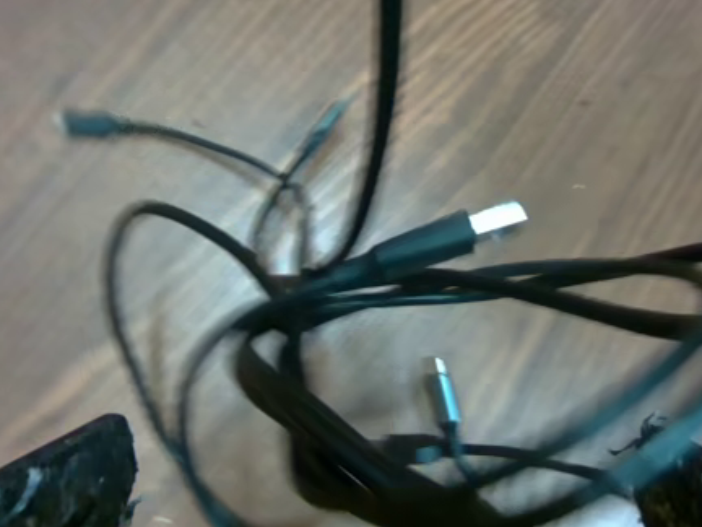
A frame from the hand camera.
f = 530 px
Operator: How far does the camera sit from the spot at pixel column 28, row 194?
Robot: 0.290 meters
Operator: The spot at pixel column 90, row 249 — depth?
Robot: 0.286 meters
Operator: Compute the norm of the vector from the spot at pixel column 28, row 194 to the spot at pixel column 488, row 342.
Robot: 0.258 meters
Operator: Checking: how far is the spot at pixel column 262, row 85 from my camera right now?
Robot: 0.309 meters
